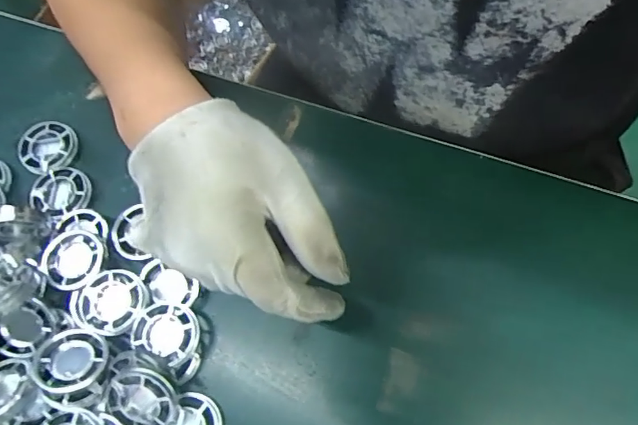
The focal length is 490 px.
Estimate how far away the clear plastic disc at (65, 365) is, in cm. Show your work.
Edge pixels: (31, 359), (108, 359)
Actual size ≈ 4.6 cm
Size in pixels = 108 - 31 = 77 px
Distance = focal length * actual size / size in pixels = 490 * 4.6 / 77 = 29.3 cm
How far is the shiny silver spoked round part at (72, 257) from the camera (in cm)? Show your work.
Edge pixels: (40, 260), (103, 260)
Actual size ≈ 4.0 cm
Size in pixels = 103 - 40 = 63 px
Distance = focal length * actual size / size in pixels = 490 * 4.0 / 63 = 31.1 cm
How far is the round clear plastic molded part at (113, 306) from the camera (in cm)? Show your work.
Edge pixels: (69, 301), (148, 301)
Actual size ≈ 4.9 cm
Size in pixels = 148 - 69 = 79 px
Distance = focal length * actual size / size in pixels = 490 * 4.9 / 79 = 30.4 cm
